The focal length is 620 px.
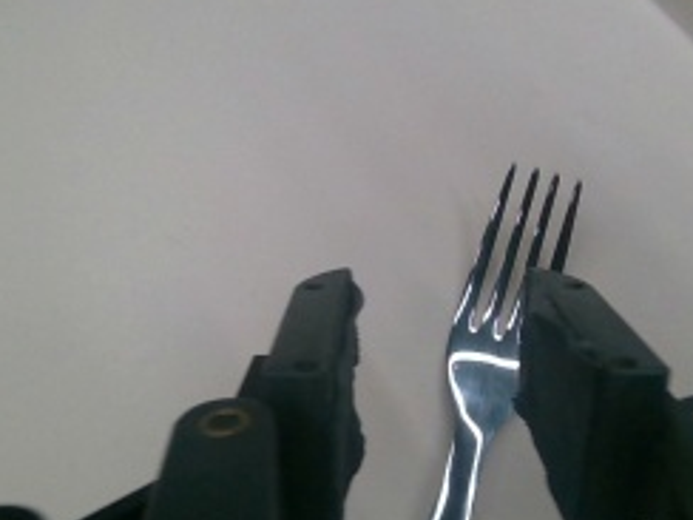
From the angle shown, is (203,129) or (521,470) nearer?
(521,470)

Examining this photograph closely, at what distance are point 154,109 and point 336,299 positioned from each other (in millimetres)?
129

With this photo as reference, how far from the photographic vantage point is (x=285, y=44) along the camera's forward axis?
0.651 feet

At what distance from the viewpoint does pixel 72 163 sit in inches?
7.56

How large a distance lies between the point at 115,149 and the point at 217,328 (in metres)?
0.067

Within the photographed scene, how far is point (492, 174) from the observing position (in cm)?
17.5

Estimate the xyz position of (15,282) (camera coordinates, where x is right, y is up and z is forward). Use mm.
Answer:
(-94, -7, 181)

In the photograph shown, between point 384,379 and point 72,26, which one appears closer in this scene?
point 384,379

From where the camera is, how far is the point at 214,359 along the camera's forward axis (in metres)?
0.166

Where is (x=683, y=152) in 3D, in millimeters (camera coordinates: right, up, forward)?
(96, 31, 170)

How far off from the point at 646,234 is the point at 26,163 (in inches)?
7.17

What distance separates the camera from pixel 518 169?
6.88 inches

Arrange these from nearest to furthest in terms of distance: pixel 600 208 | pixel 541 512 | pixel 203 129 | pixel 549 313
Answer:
pixel 549 313
pixel 541 512
pixel 600 208
pixel 203 129

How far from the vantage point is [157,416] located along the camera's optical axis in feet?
0.535

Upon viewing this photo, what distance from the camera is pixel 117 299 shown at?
0.575 ft

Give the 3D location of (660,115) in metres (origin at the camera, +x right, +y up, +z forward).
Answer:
(0.091, 0.042, 0.175)

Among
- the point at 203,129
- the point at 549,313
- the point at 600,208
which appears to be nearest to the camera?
the point at 549,313

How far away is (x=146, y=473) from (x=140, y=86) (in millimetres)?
117

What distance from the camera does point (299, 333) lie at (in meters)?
0.083

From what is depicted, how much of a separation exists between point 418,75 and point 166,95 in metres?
0.078

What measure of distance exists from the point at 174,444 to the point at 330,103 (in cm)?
14.1

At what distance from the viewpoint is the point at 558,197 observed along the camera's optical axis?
0.170 meters
